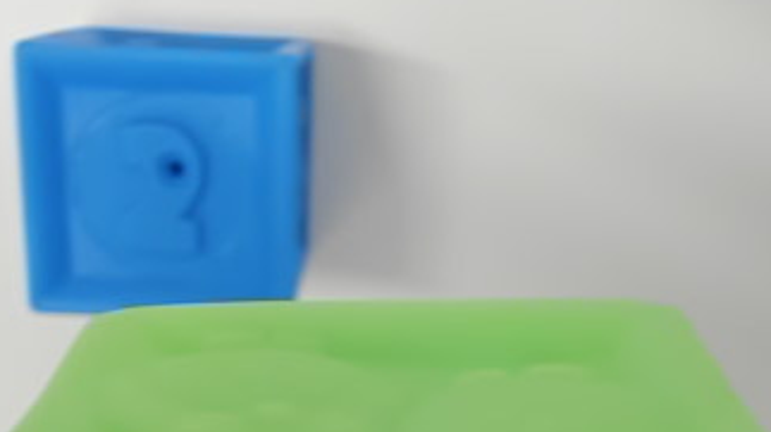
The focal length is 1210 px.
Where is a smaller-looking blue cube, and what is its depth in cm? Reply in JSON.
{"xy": [165, 144], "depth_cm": 23.9}
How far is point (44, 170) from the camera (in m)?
0.241
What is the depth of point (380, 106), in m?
0.288
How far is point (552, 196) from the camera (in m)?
0.293
